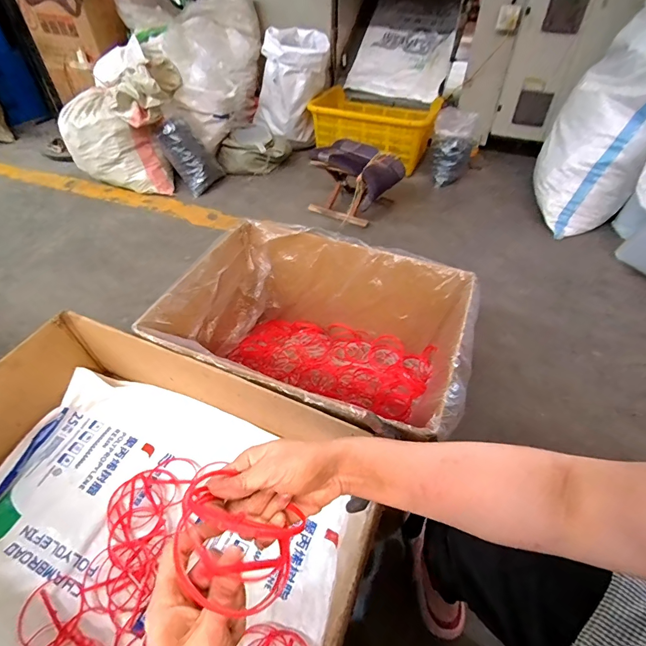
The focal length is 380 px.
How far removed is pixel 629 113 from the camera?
1389mm

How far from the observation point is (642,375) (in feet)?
3.448

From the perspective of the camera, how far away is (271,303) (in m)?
1.076

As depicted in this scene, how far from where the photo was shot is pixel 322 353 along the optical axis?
42.17 inches

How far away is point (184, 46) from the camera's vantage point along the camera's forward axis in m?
1.740

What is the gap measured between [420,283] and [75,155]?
156.8 cm

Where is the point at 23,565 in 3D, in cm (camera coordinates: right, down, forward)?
(-46.6, 37.7, 59.7)

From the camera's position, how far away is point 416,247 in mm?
1580

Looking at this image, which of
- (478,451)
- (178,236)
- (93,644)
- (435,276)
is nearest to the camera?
(478,451)

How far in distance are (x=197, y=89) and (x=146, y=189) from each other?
1.557ft

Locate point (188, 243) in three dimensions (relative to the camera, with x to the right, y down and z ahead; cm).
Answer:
(-50.4, -29.5, 143.5)

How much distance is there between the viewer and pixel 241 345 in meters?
1.034

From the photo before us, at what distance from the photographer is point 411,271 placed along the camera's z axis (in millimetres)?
879

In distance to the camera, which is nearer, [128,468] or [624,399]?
[128,468]

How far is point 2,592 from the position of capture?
57.4 centimetres

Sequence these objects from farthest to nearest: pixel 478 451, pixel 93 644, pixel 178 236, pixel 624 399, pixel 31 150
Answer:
pixel 31 150
pixel 178 236
pixel 624 399
pixel 93 644
pixel 478 451

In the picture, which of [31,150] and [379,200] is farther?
[31,150]

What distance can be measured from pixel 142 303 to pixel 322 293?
598 mm

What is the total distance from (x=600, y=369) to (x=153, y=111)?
1.814m

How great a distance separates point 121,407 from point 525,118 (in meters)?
2.020

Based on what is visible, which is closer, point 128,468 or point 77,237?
point 128,468

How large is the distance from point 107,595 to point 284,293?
71.3 centimetres

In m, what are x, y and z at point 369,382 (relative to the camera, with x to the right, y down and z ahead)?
(0.125, 0.159, 1.025)
